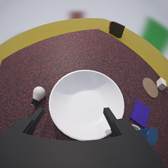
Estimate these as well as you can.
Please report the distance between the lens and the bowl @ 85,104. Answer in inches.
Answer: 7.4
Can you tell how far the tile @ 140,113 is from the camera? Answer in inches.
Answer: 7.0
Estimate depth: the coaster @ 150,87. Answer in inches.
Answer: 9.2
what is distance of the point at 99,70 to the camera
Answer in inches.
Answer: 10.2
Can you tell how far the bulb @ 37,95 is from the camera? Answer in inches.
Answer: 6.5
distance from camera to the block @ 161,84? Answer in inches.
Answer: 8.6
